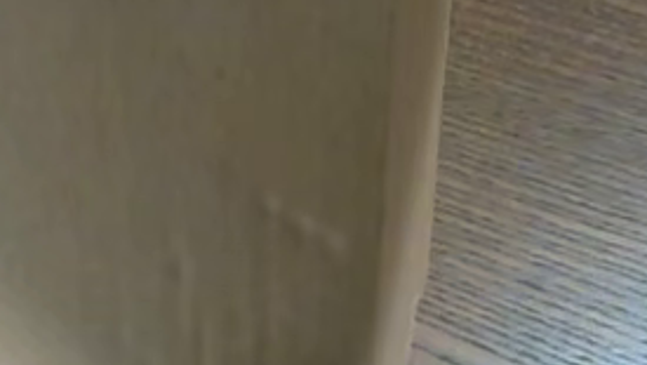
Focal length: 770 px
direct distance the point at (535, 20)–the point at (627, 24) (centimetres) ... 2
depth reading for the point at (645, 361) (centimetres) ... 19
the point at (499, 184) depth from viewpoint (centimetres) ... 18
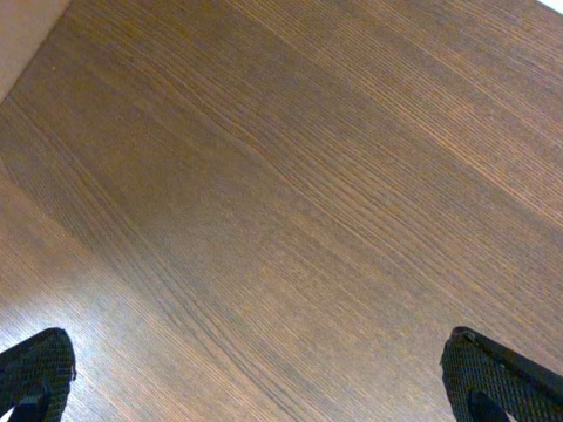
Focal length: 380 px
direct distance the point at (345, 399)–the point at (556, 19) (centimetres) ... 37
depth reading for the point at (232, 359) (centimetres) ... 35
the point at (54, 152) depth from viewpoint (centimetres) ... 39
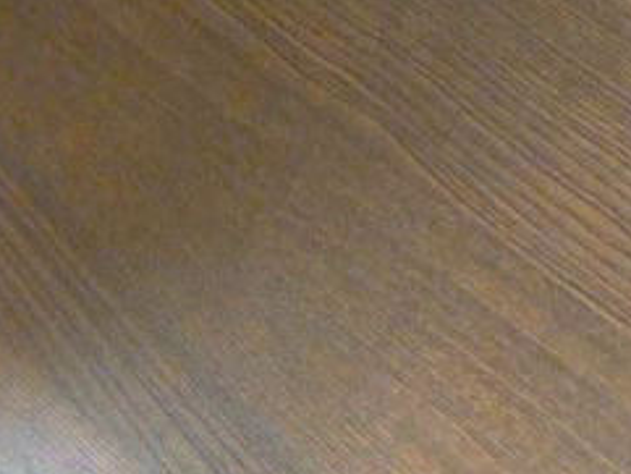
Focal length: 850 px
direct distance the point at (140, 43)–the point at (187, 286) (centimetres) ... 11
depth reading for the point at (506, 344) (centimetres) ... 34
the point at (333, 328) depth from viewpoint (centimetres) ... 36
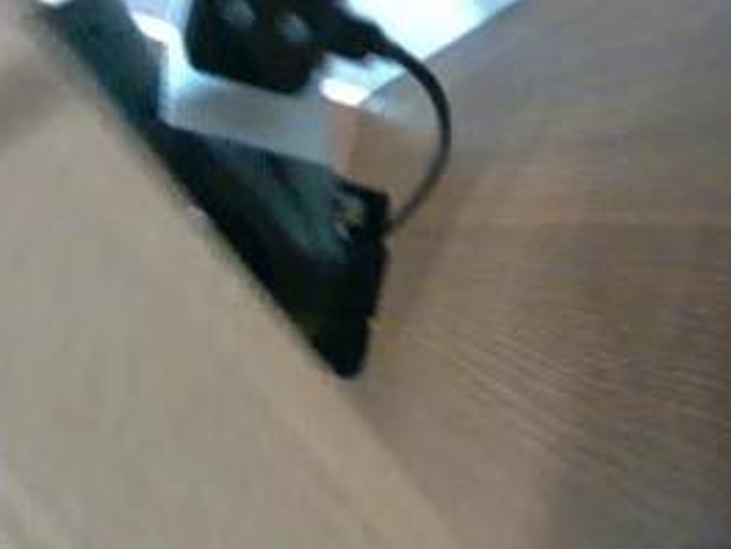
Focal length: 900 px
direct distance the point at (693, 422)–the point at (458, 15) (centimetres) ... 46
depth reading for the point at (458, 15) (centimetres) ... 68
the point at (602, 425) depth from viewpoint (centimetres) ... 33
